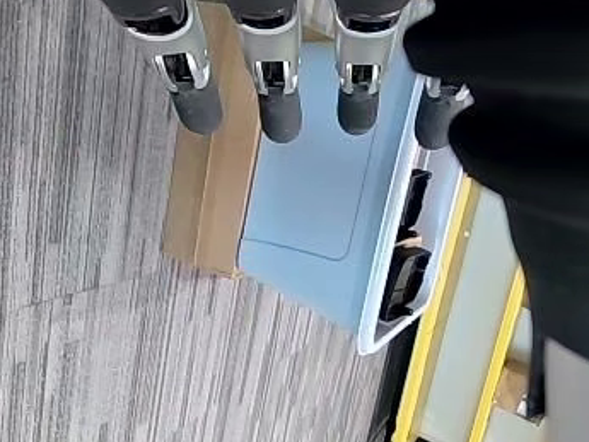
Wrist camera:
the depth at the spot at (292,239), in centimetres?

79.9 cm

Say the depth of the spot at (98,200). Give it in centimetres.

77.9 cm

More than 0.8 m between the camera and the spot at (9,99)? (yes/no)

No

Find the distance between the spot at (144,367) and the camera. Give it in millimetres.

968 mm

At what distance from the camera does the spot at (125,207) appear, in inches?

32.4 in

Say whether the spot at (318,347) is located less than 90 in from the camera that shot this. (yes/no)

Yes

